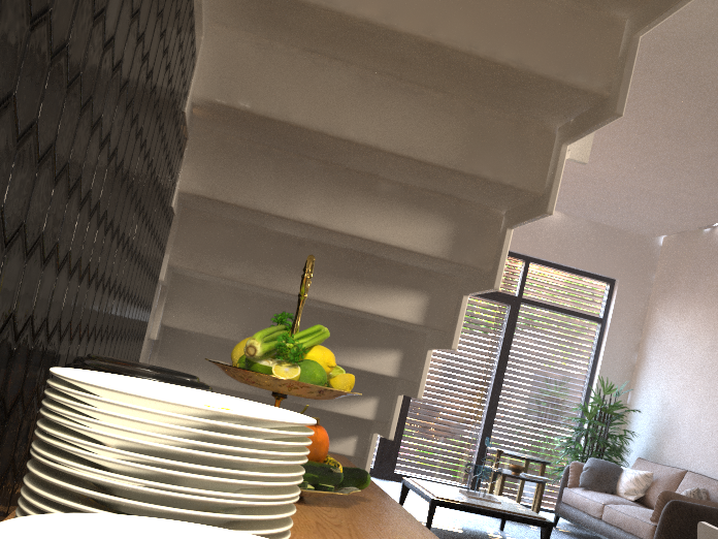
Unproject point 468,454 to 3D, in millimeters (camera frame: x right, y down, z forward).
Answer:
(1291, 2174, 10553)

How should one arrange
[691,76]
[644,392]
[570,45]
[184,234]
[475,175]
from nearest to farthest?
[570,45] < [475,175] < [184,234] < [691,76] < [644,392]

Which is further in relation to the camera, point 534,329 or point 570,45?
point 534,329

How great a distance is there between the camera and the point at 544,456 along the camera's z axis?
10702 mm

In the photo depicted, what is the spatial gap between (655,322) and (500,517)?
442 centimetres

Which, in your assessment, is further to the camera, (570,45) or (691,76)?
(691,76)

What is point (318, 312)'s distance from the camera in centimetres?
300

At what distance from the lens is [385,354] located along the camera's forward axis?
3029mm

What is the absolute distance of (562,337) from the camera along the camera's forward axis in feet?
35.6

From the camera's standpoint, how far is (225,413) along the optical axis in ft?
2.19

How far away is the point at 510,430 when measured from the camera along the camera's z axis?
35.0ft

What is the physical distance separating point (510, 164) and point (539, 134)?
0.11m

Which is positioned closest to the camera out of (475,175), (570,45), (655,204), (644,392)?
(570,45)

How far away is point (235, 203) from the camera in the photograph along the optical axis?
2.40m

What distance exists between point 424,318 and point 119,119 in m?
1.71

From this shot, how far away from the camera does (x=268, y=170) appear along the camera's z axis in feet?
7.94

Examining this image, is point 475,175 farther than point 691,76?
No

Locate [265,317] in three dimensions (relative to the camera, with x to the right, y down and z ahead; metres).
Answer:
(-0.30, 0.16, 2.98)

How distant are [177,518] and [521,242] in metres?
10.2

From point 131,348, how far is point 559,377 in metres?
9.25

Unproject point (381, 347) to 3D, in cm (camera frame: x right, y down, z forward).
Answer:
(7, 26, 303)

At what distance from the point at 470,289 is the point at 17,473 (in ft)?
5.97

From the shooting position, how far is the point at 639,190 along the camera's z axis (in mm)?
8721
